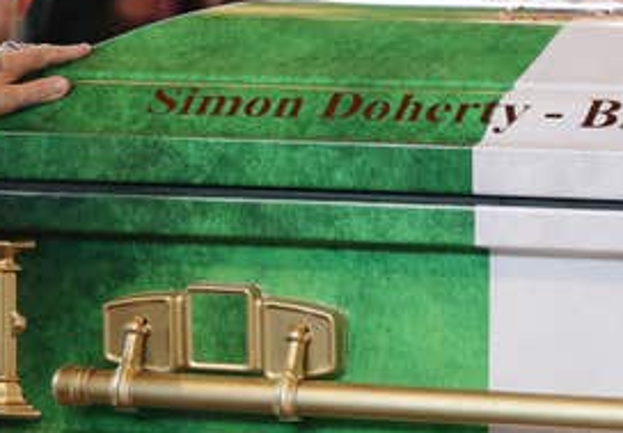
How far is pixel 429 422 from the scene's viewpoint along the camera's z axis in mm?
6021

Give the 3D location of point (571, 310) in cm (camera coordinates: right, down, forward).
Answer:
(28, 10, 595)

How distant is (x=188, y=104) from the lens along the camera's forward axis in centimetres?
623

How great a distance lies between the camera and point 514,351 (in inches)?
235

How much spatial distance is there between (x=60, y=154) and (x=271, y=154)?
1.05 feet

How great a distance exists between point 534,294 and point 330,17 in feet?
1.91

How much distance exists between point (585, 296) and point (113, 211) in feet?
1.99

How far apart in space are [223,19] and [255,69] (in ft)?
0.57

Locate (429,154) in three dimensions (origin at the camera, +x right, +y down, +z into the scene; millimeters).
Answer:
(128, -67, 5966)

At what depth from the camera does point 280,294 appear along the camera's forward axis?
6147 mm

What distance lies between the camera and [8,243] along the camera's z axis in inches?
251

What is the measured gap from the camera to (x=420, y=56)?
20.3 ft

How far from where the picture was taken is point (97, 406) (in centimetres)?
634

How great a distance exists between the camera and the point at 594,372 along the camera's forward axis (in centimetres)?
593

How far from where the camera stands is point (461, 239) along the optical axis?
5949 mm

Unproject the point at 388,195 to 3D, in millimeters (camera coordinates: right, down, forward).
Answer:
(84, -23, 6033)

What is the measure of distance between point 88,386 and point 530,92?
0.66m

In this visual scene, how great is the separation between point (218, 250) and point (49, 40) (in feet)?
14.2
